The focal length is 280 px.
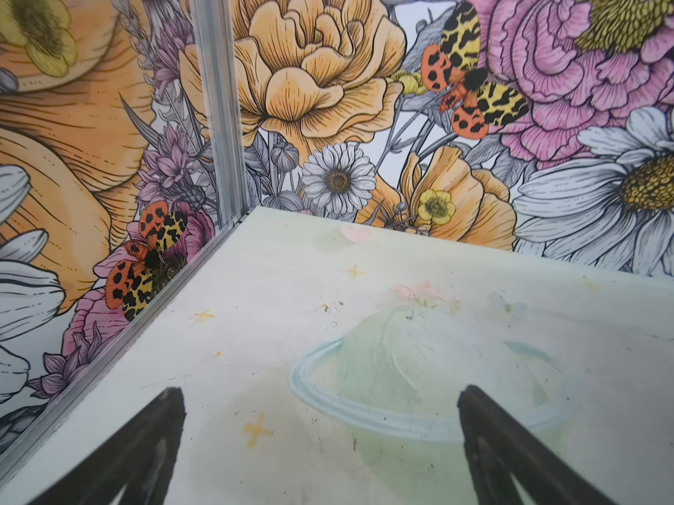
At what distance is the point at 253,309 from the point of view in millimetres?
326

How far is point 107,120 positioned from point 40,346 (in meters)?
0.211

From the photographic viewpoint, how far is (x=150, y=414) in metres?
0.076

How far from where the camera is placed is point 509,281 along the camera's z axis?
0.410 meters

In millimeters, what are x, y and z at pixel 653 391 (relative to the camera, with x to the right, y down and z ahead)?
(304, 125, 297)

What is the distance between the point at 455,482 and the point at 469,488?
10 millimetres

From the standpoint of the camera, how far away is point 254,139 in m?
0.476

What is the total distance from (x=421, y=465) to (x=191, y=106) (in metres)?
0.467

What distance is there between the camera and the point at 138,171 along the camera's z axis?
31.9cm

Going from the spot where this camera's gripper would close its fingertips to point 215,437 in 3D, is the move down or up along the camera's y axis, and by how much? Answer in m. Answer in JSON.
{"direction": "down", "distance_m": 0.088}

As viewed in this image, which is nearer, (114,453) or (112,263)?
(114,453)

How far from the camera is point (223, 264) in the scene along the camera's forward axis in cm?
38.1

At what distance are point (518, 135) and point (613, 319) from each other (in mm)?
246

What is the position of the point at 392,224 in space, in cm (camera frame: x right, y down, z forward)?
(9.6, -4.9, 51.3)

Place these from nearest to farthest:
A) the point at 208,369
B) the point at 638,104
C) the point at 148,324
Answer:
the point at 208,369 < the point at 148,324 < the point at 638,104

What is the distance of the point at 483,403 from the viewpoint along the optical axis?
92mm

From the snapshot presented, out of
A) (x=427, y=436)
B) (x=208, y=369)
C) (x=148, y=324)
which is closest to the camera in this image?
(x=427, y=436)

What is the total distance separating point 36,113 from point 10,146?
32 millimetres

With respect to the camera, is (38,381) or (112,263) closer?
(38,381)

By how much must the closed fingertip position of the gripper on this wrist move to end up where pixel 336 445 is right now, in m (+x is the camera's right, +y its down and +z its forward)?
(0.005, 0.094, 0.134)

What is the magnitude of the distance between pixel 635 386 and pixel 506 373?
124mm

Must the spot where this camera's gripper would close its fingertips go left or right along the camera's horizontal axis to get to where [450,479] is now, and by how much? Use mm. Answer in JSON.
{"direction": "right", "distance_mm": 89}

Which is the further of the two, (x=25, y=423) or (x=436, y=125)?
(x=436, y=125)

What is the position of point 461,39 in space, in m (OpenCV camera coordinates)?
(0.156, -0.251, 0.359)

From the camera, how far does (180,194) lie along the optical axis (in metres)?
0.396

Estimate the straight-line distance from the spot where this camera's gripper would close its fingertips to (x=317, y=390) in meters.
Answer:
0.180

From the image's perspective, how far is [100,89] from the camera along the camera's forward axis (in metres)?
0.258
